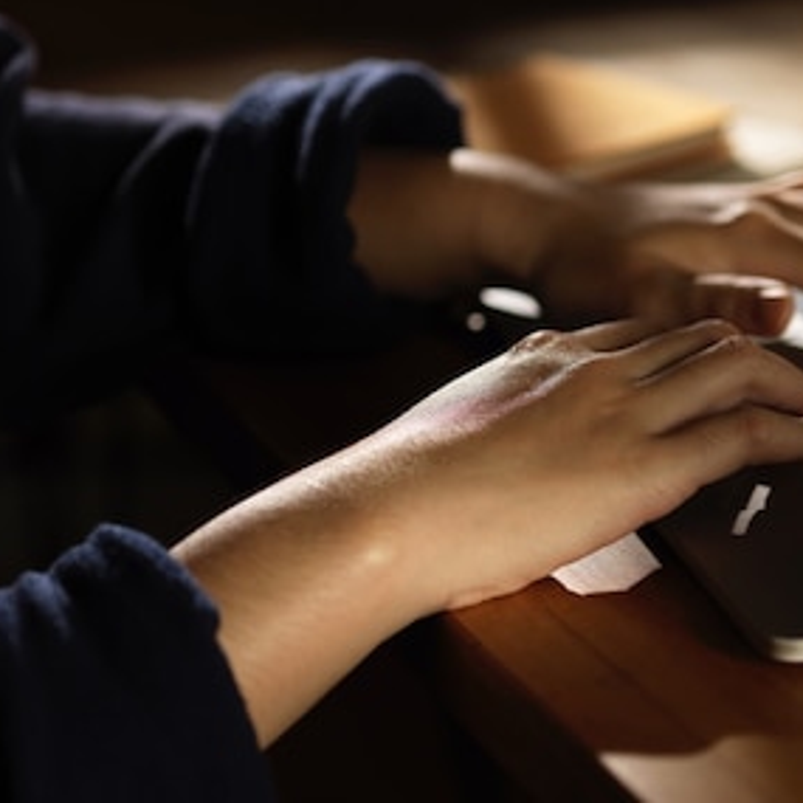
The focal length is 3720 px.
Prompt: please estimate depth for the book on desk @ (x=593, y=119)
Response: 1.68m.

Prompt: Tell me how far into the scene the surface at (x=655, y=612) sits, measured from the camera.
Response: 1.17m.

Prompt: Can you tell how far the surface at (x=254, y=440) is from the camera?
Response: 1.35m.

Prompt: Can you tell how far the surface at (x=424, y=173) is from the camera?
Response: 1.47m.

